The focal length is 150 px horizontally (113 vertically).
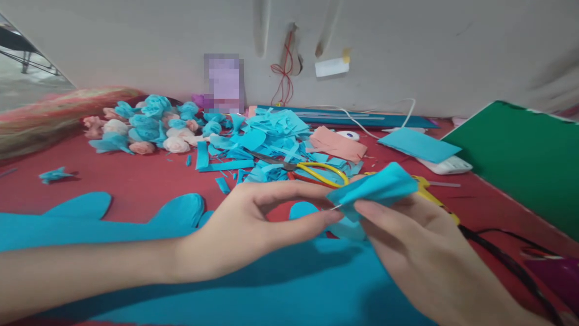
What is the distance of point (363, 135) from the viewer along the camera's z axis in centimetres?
41.5

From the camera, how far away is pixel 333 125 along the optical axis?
1.384 feet

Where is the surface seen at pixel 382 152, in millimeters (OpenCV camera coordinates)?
(208, -32, 365)

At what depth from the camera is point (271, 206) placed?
5.79 inches

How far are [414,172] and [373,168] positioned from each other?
0.083m

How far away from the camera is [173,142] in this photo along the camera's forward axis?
0.849 ft

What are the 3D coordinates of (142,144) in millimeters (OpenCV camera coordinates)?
(-256, -42, 248)

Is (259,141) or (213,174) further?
(259,141)

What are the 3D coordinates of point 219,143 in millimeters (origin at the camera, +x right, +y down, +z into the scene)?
(-138, -49, 289)

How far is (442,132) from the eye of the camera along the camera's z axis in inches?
19.36

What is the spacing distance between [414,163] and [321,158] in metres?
0.205

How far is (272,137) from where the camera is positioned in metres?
0.322

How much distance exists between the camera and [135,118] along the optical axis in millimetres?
237

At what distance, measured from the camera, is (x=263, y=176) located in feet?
0.814

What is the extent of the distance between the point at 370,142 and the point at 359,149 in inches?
2.75

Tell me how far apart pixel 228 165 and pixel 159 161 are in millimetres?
122

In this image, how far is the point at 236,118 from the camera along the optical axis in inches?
13.41

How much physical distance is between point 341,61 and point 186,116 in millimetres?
375

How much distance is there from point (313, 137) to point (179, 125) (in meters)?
0.267
